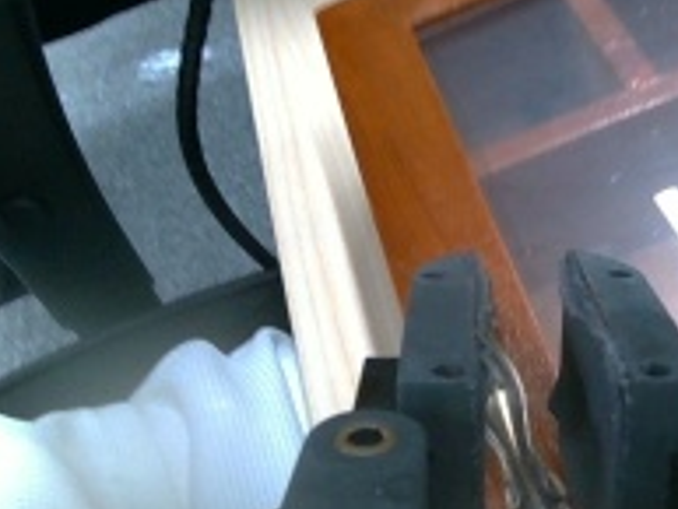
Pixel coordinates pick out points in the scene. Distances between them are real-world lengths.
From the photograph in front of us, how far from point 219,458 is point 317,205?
0.114 metres

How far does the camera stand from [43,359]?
1.554 ft

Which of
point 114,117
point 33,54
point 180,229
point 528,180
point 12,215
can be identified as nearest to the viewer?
point 528,180

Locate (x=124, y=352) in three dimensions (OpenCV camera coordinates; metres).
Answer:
(-0.118, 0.055, 0.450)

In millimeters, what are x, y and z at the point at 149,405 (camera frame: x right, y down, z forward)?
(-80, 65, 344)

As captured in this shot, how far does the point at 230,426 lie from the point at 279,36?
15.8 centimetres

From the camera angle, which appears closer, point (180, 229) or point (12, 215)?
point (12, 215)

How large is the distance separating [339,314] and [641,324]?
150 mm

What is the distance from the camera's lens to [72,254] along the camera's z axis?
1.512 feet

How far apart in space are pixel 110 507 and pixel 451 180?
0.200 metres

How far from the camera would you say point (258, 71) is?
311 mm

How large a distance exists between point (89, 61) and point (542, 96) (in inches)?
65.86

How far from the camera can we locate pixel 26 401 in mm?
461

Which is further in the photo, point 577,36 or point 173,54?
point 173,54

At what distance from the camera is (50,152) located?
1.356 feet

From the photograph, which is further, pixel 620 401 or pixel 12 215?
pixel 12 215

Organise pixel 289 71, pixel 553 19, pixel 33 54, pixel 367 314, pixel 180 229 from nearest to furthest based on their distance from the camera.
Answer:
pixel 553 19
pixel 367 314
pixel 289 71
pixel 33 54
pixel 180 229

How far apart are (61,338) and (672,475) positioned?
49.11 inches

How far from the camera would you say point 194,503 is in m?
0.296

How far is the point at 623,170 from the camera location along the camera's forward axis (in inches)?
6.77

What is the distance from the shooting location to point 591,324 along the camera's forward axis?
3.39 inches

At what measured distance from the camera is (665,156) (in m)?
0.170

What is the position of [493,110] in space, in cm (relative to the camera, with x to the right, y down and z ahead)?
(3.9, -3.6, 19.0)
